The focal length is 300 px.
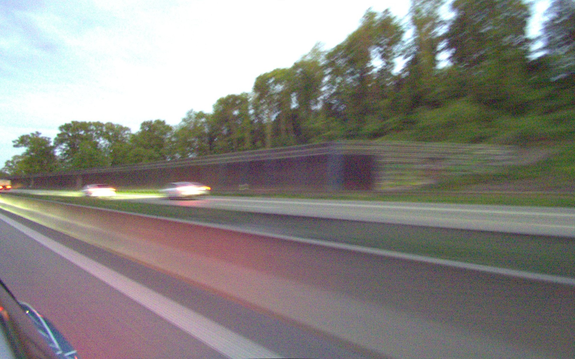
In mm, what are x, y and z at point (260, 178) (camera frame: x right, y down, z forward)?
(-2459, -5, 32067)

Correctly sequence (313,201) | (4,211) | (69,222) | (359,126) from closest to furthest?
1. (69,222)
2. (4,211)
3. (313,201)
4. (359,126)

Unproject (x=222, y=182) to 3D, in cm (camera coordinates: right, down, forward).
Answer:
(-731, 47, 3641)

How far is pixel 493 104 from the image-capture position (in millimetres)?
44132

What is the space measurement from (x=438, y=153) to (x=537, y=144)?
12.2 meters

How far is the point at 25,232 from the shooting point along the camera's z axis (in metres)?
9.28

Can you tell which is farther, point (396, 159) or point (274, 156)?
point (274, 156)

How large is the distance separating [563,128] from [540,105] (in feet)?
22.6

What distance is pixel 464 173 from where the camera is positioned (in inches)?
1054

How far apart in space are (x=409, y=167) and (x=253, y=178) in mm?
15755

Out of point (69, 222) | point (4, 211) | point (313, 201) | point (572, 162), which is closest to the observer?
point (69, 222)

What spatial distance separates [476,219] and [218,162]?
30.5 metres

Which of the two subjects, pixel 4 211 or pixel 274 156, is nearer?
pixel 4 211

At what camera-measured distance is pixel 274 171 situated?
30.7 m

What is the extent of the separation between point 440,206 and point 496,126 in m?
28.2

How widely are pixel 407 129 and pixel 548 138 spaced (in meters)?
18.6

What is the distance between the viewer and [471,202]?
59.7 ft

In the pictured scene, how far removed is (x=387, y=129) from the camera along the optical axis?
49483mm

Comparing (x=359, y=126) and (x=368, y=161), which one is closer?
(x=368, y=161)

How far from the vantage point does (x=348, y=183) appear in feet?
84.7

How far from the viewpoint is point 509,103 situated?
41.1m

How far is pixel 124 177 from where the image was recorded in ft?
181

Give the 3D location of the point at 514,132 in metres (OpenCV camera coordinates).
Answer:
(25.39, -4.85, 32.75)
